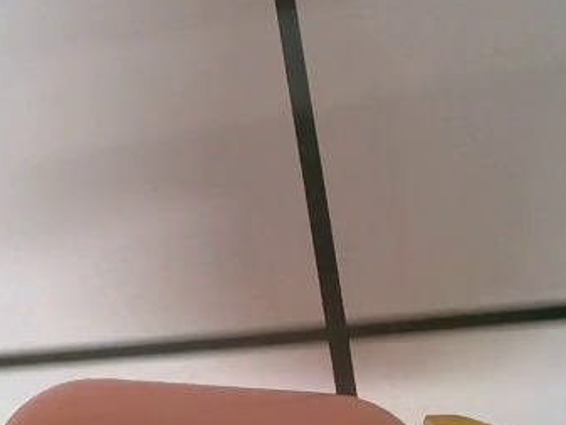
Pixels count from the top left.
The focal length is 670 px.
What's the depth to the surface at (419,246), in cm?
12.8 cm or so.

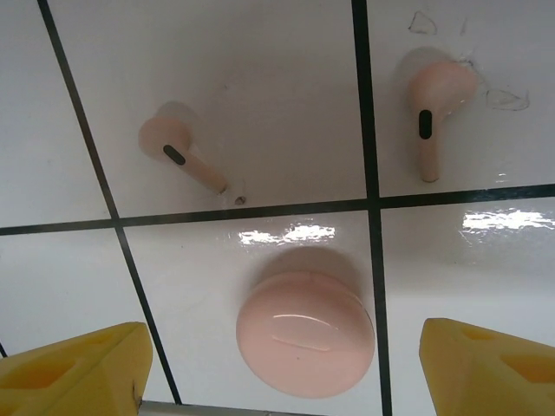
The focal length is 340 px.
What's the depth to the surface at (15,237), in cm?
15.2 cm or so.

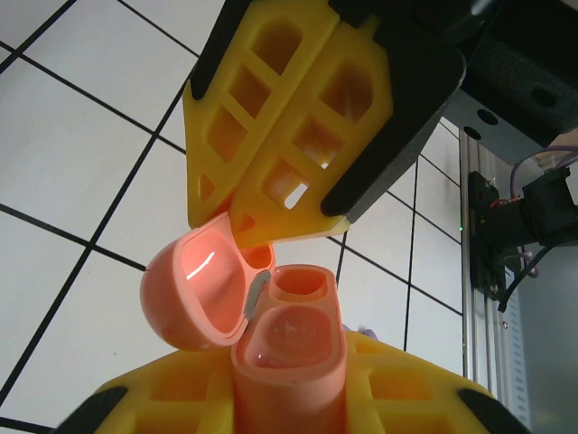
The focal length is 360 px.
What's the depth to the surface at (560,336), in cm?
56.3 cm or so.

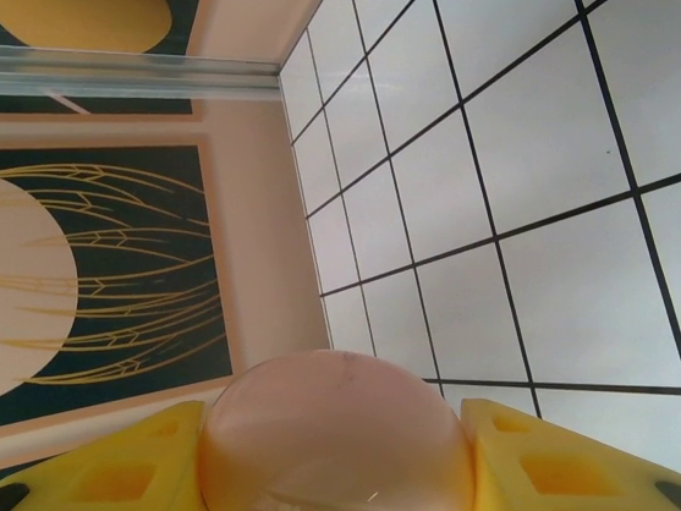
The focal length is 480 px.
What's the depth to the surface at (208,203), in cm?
63.5 cm or so.

